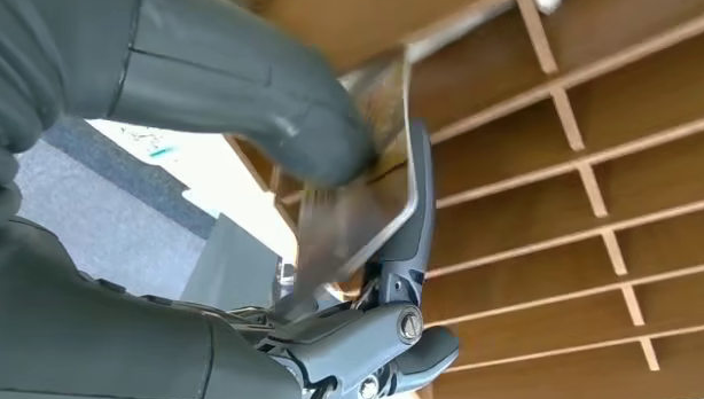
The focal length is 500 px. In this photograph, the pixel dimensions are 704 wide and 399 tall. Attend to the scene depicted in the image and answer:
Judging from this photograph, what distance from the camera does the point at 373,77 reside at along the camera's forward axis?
0.477 ft

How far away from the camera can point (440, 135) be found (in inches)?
6.02

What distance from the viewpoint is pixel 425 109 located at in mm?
162

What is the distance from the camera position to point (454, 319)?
0.20 m

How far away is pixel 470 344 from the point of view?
0.21m

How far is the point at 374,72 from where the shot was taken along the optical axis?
5.74 inches
